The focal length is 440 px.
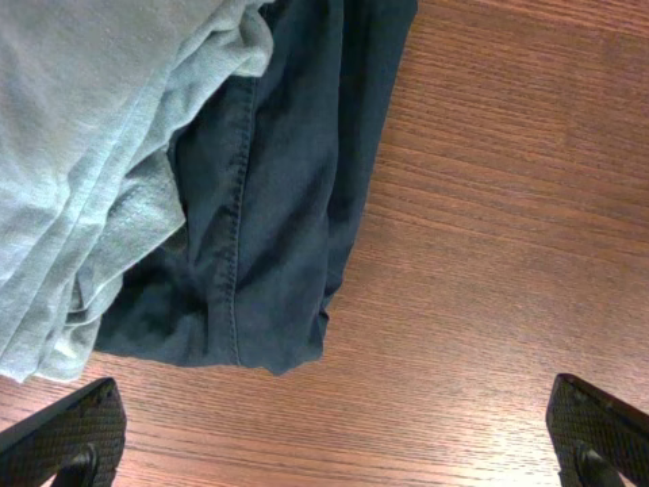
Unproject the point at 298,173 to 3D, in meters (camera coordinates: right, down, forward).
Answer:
(-0.010, -0.028, 0.176)

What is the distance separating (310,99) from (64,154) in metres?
0.087

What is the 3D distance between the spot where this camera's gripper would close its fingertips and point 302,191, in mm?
101

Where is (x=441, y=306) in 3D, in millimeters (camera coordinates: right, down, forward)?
(62, 33, 229)

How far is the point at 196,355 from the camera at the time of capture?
0.197 m

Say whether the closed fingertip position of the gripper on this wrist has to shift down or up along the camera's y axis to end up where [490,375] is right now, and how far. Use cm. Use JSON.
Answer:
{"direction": "down", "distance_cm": 3.9}

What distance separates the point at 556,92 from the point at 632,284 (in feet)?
0.353

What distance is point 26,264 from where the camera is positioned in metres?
0.150

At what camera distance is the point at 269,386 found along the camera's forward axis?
246 millimetres

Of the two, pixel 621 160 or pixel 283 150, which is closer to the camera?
pixel 283 150

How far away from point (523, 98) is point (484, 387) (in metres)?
0.153

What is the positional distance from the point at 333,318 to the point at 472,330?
0.245 feet

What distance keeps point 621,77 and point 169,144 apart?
0.203 m

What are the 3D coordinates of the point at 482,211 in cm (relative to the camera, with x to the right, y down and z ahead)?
(7.9, -1.6, 21.6)

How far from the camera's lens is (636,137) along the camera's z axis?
0.203 m

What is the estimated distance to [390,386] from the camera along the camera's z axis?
0.795 ft

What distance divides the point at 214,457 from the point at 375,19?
0.248 m

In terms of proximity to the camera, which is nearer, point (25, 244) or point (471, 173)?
point (25, 244)

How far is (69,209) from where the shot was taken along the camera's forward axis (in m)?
0.149

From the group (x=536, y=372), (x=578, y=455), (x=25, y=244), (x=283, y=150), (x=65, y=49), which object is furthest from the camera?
(x=536, y=372)

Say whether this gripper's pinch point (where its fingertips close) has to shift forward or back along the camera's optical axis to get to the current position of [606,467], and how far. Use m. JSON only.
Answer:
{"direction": "back", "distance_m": 0.017}

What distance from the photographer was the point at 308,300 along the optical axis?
0.610 ft

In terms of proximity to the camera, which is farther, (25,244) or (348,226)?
(348,226)

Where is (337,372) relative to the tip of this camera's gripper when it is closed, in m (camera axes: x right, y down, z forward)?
(0.005, 0.037, 0.146)

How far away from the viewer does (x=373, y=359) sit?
23.9cm

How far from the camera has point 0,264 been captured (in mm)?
145

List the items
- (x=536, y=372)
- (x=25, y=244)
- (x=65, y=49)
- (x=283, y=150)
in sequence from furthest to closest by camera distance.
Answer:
(x=536, y=372), (x=283, y=150), (x=25, y=244), (x=65, y=49)
